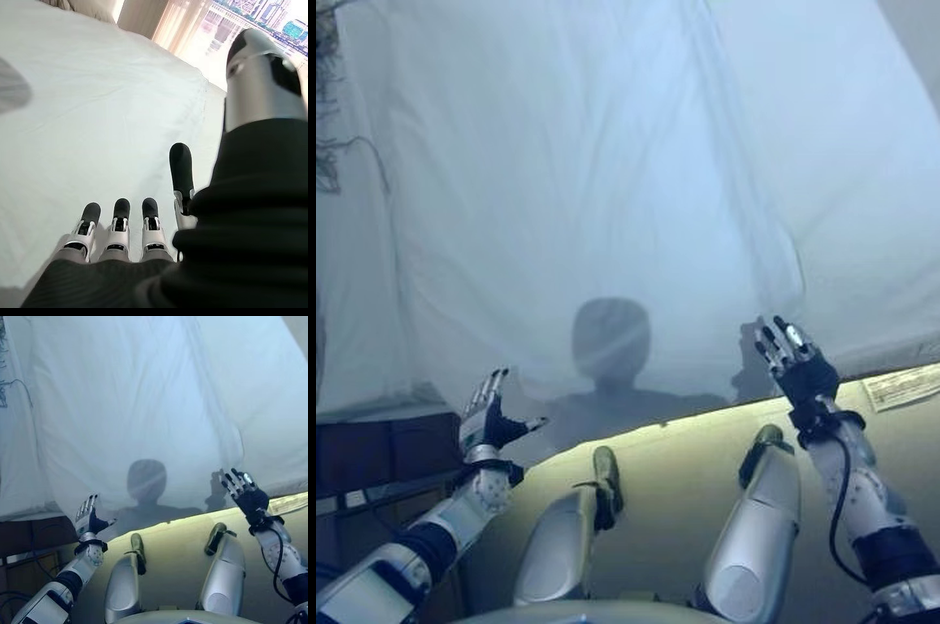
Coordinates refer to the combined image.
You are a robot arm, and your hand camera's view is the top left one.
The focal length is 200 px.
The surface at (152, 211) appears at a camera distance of 11 centimeters.
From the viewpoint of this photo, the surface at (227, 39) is 214 centimeters away.
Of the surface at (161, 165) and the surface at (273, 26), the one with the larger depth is the surface at (273, 26).
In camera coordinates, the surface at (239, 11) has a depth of 191 centimeters.
